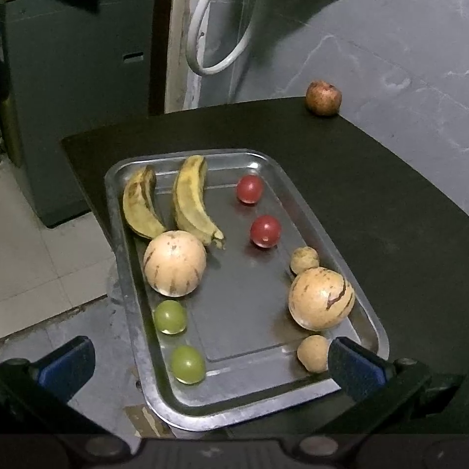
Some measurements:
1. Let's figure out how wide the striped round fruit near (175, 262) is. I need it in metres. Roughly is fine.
0.05 m
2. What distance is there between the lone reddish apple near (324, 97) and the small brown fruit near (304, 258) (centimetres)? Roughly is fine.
37 cm
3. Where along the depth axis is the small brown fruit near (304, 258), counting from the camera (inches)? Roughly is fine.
13 in
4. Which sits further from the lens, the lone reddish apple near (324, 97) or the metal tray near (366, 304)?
the lone reddish apple
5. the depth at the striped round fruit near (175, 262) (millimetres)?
278 mm
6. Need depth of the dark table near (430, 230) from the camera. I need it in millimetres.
421 mm
